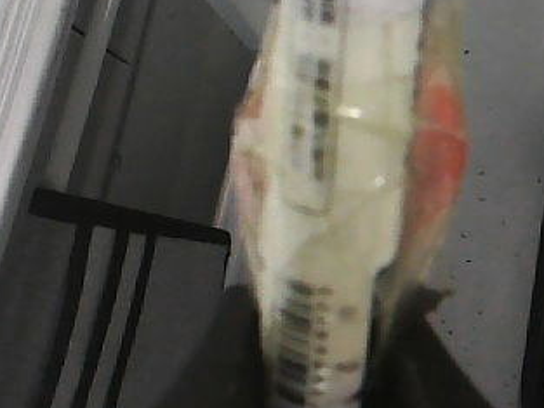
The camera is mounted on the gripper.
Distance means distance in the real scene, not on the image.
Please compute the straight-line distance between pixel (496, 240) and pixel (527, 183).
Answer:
Roughly 0.08 meters.
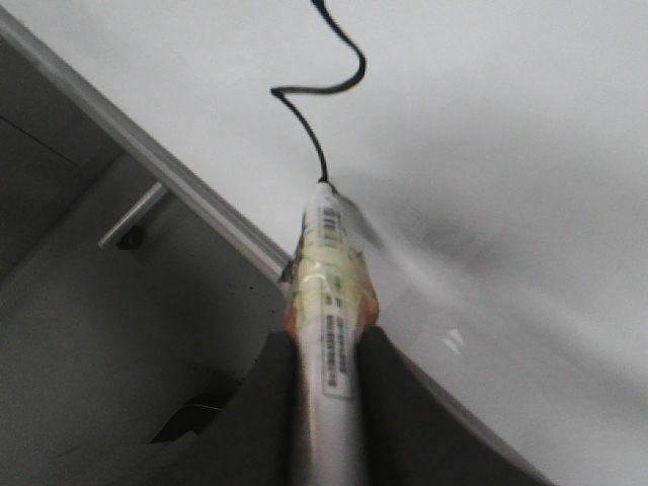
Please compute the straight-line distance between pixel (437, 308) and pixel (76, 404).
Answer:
Roughly 1.21 meters.
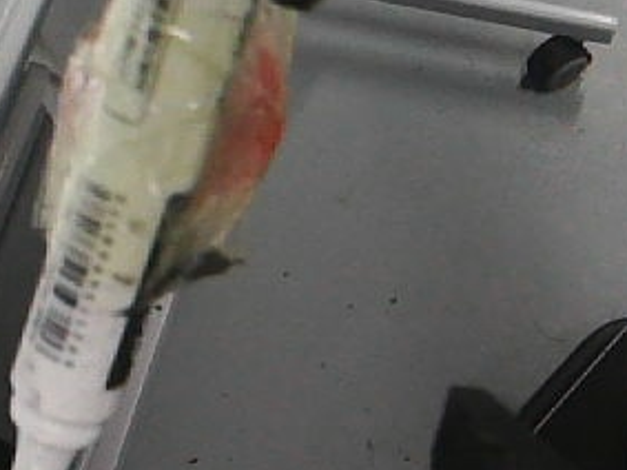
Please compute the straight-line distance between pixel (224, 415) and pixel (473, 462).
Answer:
Roughly 1.01 meters.
